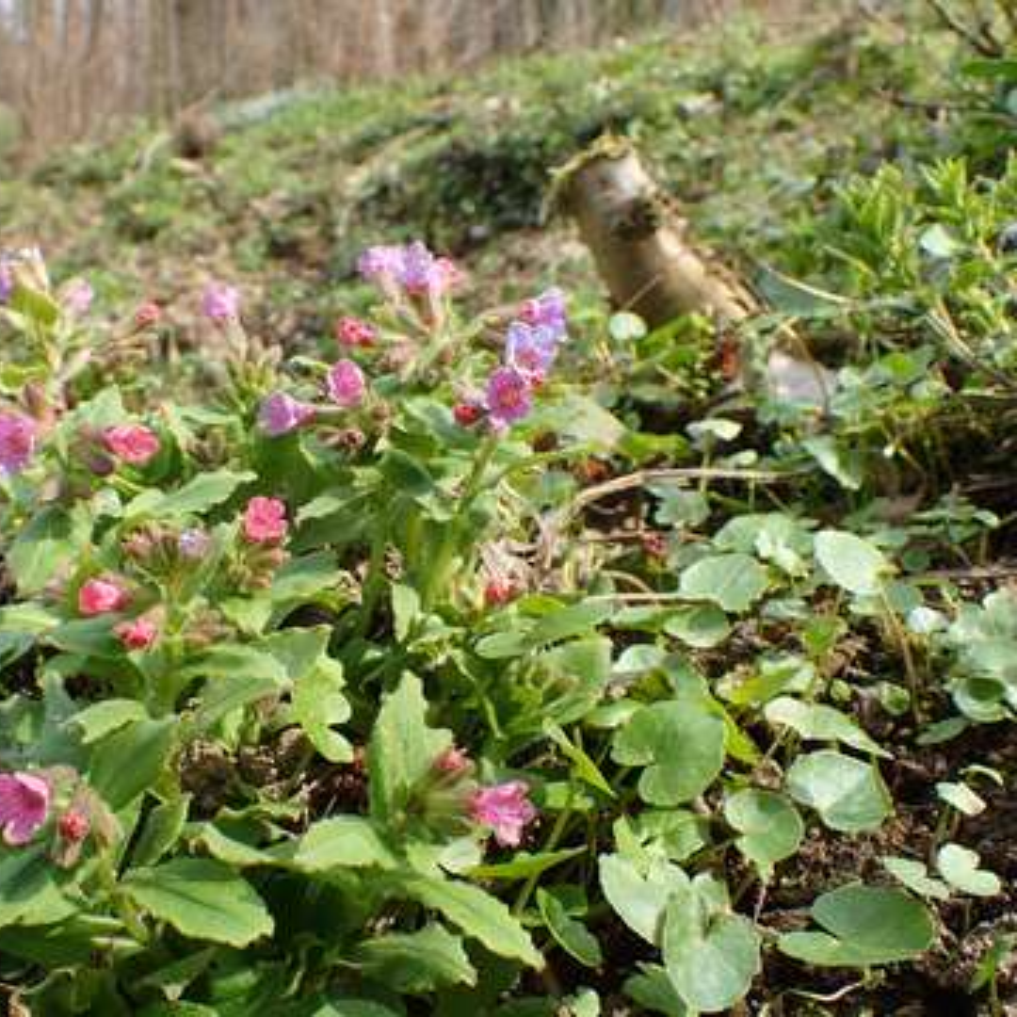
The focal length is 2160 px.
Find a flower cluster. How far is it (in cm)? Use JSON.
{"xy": [408, 269], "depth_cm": 83.1}
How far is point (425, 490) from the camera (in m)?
0.769
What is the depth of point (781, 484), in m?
1.033
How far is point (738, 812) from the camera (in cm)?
77.5
